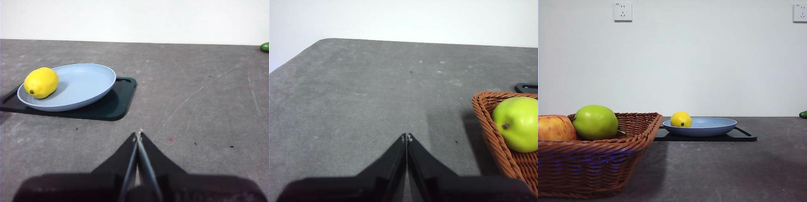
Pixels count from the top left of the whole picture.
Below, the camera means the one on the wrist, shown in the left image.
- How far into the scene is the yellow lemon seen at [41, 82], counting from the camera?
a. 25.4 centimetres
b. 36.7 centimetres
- b.
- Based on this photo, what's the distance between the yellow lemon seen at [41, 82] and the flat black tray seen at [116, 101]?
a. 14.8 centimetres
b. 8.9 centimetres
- a.
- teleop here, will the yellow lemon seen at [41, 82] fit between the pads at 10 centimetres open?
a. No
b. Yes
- b.
